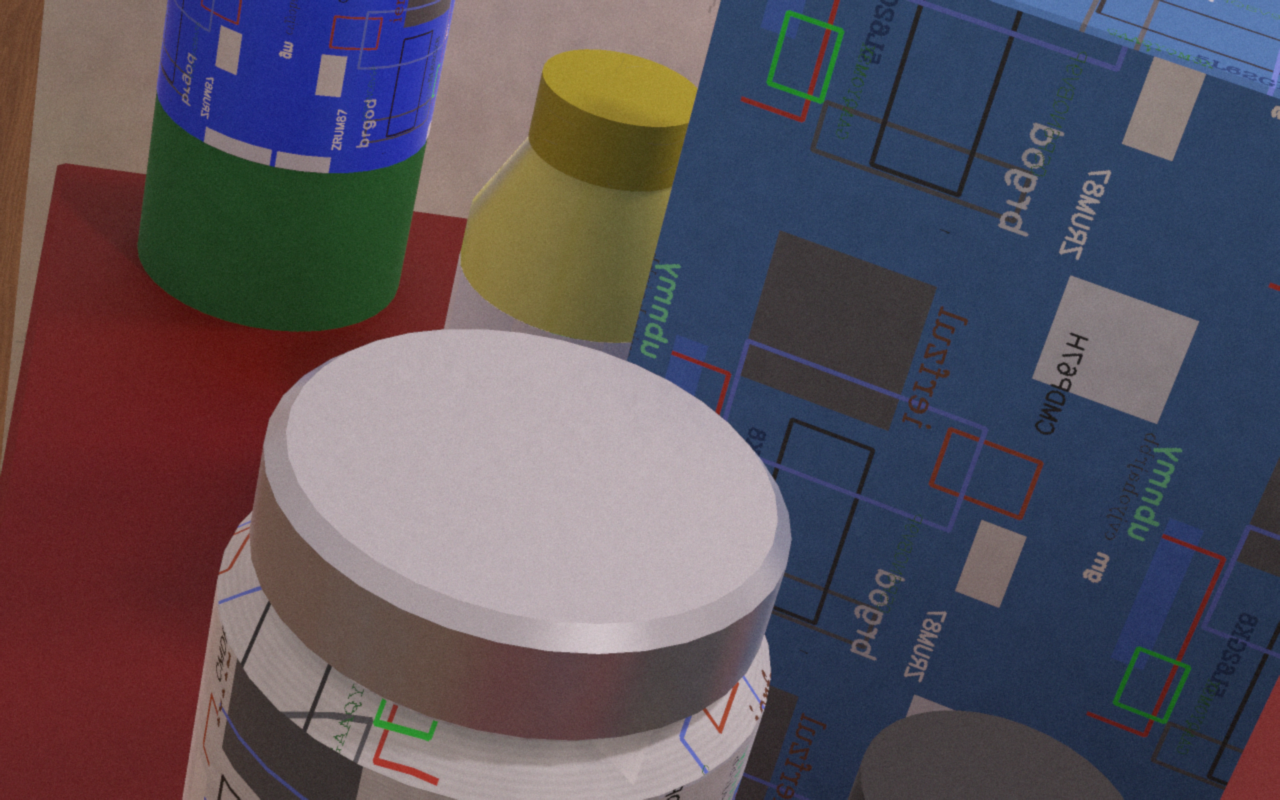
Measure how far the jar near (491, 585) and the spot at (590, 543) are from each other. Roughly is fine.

14mm

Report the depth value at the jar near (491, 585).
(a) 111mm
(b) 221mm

(b) 221mm

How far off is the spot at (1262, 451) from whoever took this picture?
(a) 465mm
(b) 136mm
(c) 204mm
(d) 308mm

(d) 308mm

